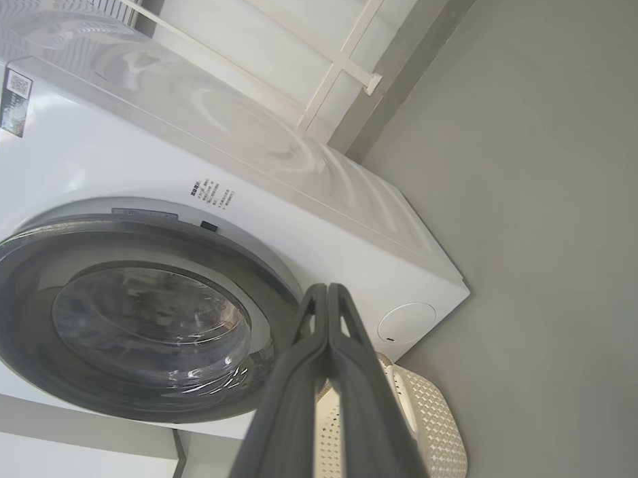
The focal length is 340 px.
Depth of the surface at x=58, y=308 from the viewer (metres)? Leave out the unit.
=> 0.457
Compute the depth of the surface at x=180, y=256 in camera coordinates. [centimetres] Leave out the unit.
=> 40.8
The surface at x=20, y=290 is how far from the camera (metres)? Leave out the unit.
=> 0.409
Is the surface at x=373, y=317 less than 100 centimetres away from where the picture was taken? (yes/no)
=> yes
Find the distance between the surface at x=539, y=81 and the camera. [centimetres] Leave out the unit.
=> 69.2
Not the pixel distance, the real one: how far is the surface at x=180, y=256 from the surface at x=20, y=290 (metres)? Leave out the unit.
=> 0.215
